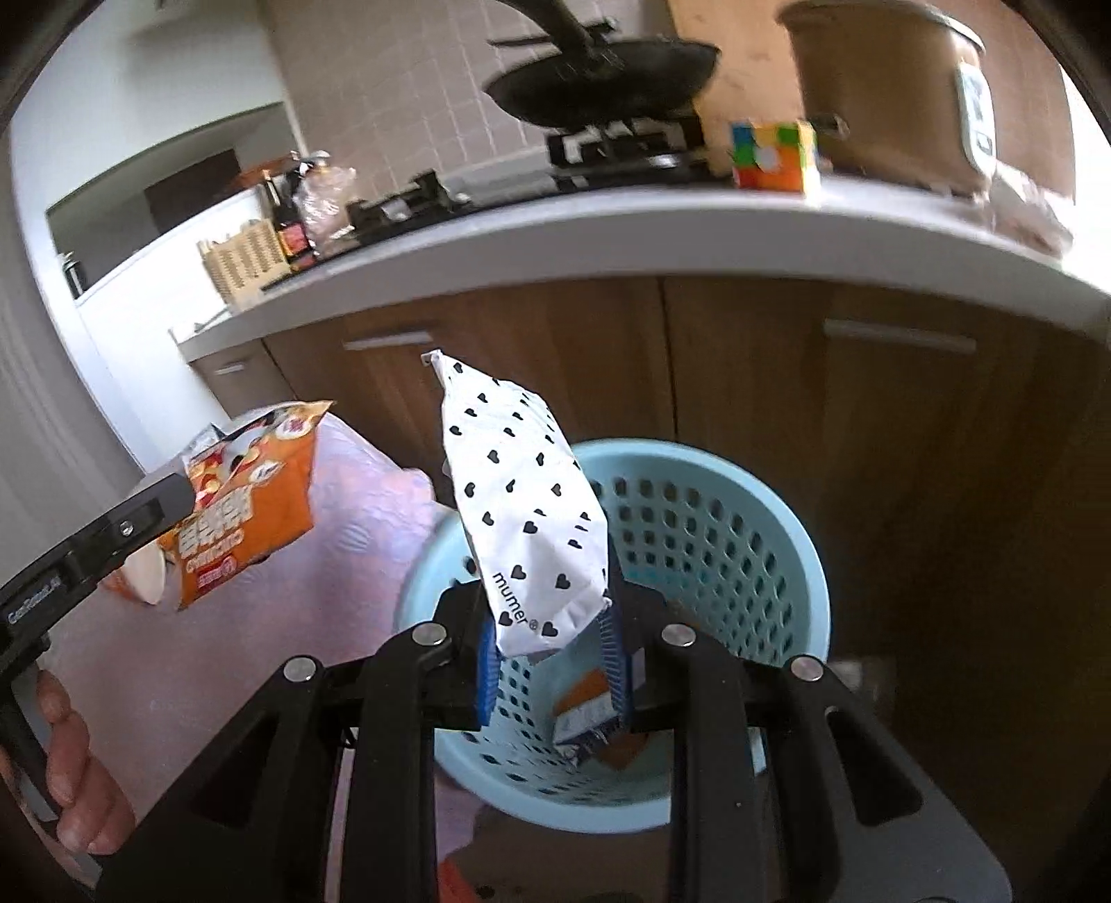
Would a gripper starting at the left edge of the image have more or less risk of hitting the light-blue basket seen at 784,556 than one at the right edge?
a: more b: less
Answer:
b
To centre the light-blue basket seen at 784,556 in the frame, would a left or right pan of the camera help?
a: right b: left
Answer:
a
